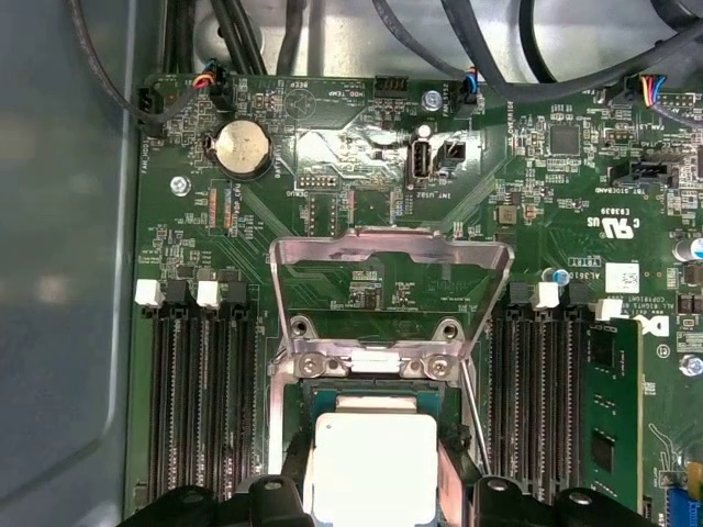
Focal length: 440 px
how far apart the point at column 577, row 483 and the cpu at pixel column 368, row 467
~0.077 meters
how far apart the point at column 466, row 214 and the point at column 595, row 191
~0.052 meters
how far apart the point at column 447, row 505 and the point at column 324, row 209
~0.108 meters
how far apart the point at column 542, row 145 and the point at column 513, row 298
~0.064 meters
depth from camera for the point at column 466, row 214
~0.166 meters
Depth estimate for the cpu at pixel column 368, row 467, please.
~0.150 meters
